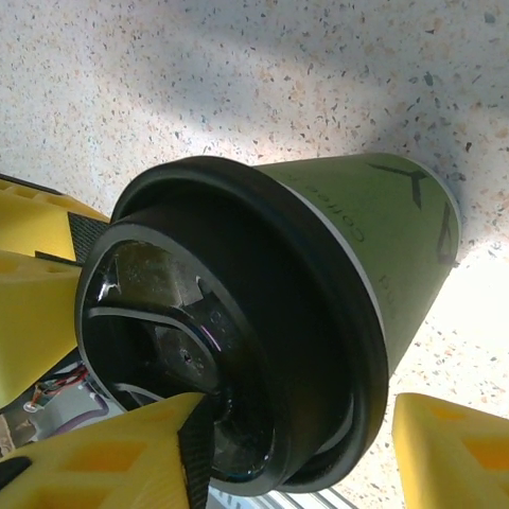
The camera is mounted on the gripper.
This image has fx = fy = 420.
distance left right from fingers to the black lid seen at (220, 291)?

1.5 centimetres left

